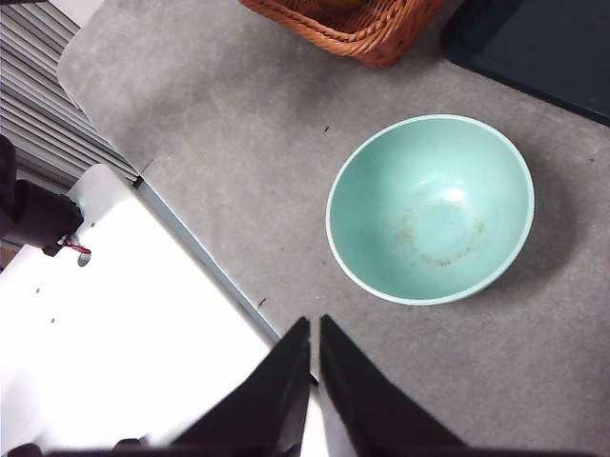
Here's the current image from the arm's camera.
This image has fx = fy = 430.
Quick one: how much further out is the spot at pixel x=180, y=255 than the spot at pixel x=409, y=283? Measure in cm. That's about 11.7cm.
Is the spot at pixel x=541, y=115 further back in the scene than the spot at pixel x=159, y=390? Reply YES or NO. NO
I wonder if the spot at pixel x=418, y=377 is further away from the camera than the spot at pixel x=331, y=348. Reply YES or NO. YES
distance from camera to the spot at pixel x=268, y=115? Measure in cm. Around 41.1cm.
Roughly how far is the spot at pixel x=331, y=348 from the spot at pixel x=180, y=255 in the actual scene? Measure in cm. Around 32.5cm.
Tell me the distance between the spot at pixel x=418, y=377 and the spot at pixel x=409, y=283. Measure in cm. It comes to 5.9cm.
